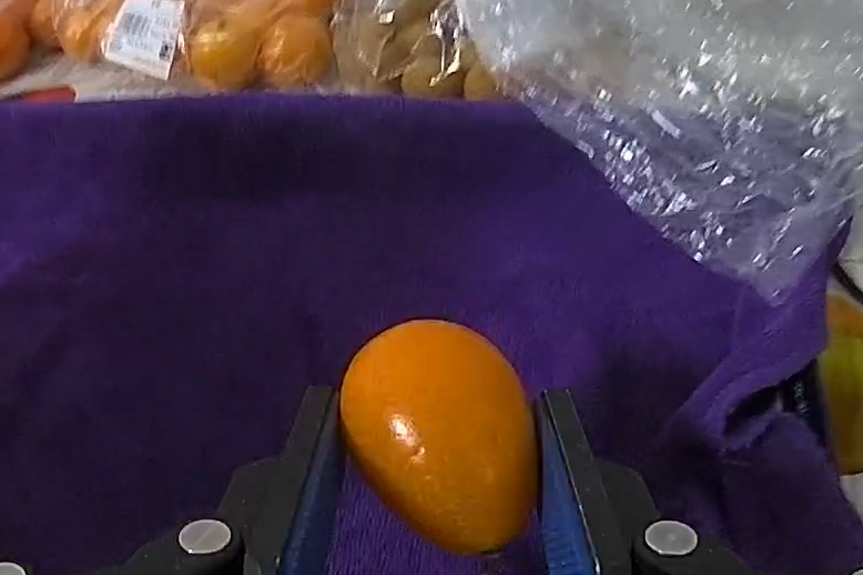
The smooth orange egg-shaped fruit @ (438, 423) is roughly 3 centimetres across.
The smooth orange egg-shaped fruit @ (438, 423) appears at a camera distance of 10 centimetres.
